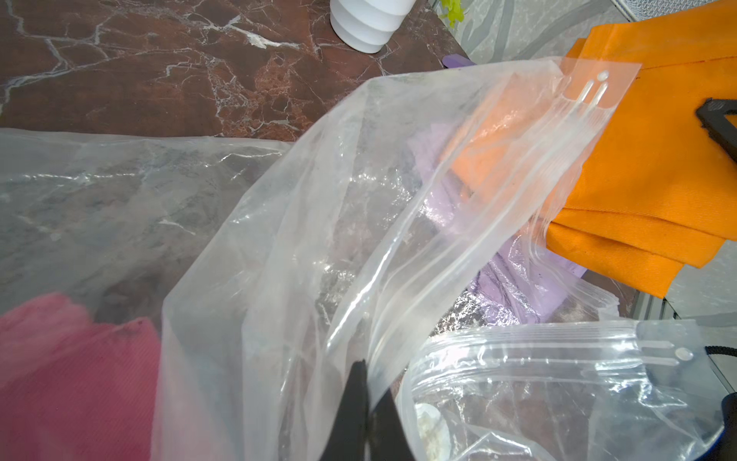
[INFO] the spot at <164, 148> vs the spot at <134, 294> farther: the spot at <164, 148>
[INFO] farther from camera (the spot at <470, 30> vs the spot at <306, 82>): the spot at <470, 30>
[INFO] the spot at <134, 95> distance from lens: 234 mm
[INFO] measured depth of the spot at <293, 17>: 362 mm
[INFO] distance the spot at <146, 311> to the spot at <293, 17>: 383 mm
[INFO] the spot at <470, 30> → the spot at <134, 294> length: 727 mm
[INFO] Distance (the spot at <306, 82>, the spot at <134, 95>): 175 mm
